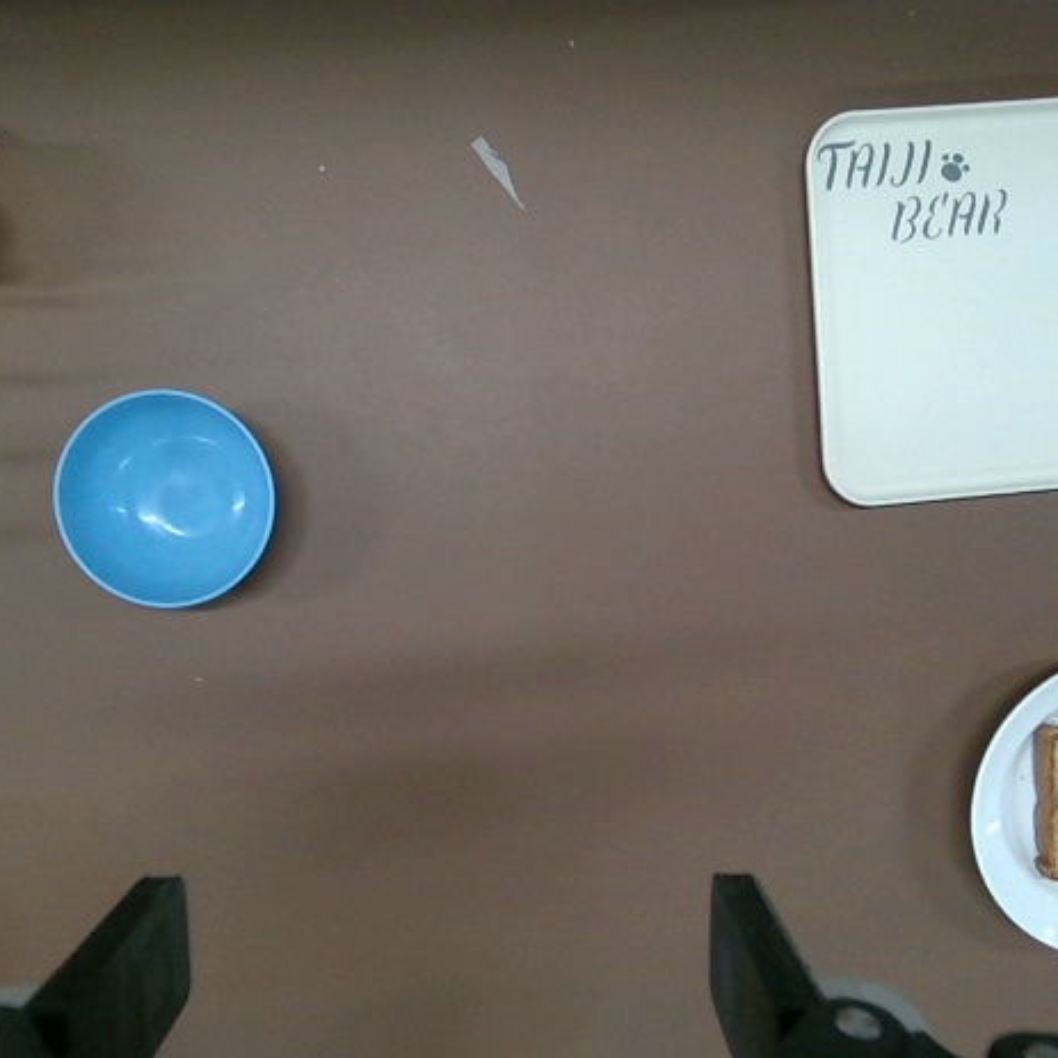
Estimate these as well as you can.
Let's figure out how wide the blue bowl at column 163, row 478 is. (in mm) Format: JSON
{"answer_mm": 134}
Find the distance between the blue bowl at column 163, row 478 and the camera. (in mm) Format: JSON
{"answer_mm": 575}
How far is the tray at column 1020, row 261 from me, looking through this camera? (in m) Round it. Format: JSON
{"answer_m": 0.61}
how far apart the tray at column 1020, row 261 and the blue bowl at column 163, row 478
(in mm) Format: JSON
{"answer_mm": 598}
